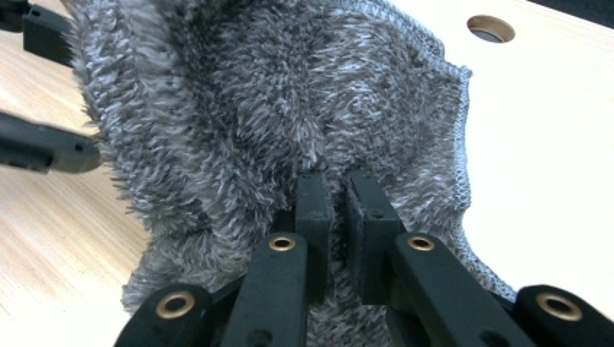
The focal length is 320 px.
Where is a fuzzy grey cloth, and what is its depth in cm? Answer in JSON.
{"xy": [246, 91], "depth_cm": 9.2}
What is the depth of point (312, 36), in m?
0.11
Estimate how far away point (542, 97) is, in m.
0.28
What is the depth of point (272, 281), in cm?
5.8
